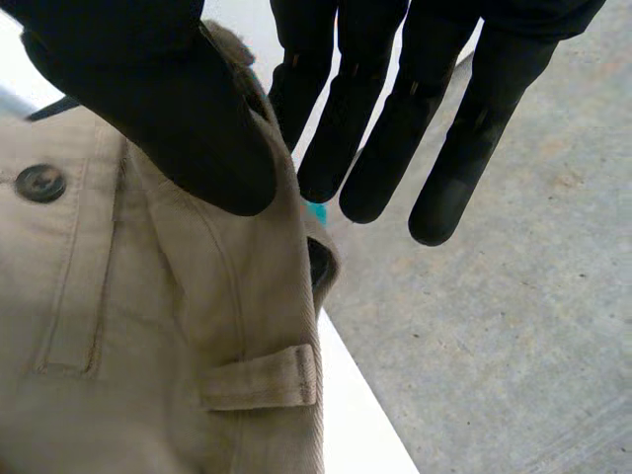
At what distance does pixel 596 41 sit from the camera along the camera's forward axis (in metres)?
0.623

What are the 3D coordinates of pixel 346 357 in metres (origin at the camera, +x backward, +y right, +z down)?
(-0.580, 0.050, 0.185)

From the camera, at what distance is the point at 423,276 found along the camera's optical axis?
60.6cm

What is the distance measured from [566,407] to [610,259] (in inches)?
7.52

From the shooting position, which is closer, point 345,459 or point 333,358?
point 345,459

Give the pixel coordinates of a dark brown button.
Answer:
[39,182]

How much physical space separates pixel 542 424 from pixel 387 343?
0.706 ft

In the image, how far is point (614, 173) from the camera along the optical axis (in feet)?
1.719

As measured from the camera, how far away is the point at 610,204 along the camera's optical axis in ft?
1.673

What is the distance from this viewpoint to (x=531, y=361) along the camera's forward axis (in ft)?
1.571

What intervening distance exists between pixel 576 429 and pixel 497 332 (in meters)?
0.131

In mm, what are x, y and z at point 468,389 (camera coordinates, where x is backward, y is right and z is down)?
(-502, 203, 202)

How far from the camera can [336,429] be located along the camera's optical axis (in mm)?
374

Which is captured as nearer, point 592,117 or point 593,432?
point 593,432

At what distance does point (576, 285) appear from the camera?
0.490m

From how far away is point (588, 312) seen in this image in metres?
0.471

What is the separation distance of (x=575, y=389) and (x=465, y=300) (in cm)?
16.2

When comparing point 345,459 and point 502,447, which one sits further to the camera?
point 502,447
